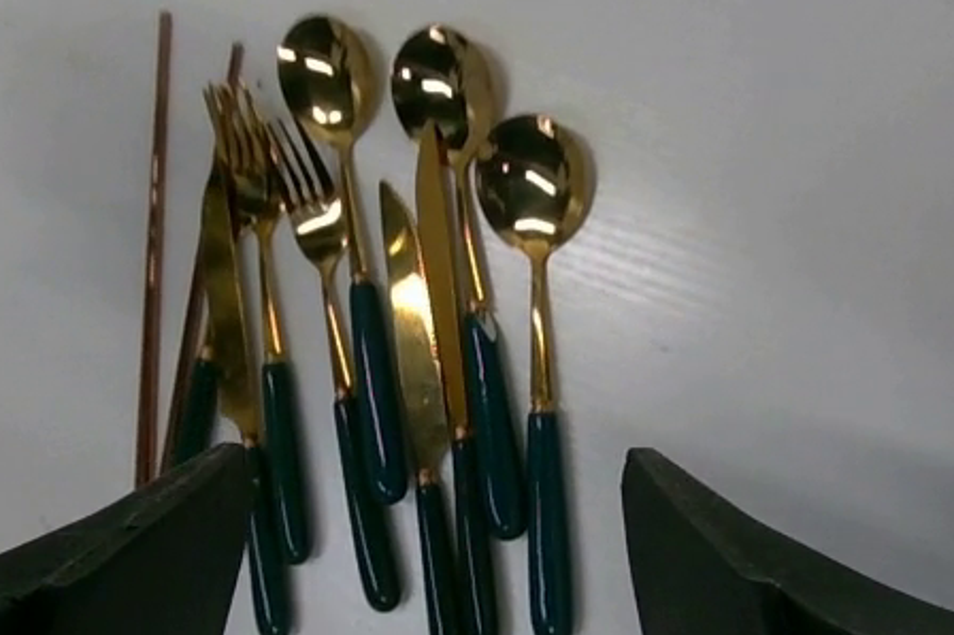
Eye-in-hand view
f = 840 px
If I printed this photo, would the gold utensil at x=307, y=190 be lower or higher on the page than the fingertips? higher
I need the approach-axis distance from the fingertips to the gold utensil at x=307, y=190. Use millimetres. ~178 mm
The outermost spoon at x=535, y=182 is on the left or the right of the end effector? right
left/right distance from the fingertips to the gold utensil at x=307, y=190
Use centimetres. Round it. left 6 cm
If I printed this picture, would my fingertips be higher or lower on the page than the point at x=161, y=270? lower
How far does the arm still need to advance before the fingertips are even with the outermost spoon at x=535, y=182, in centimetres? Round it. ~14 cm
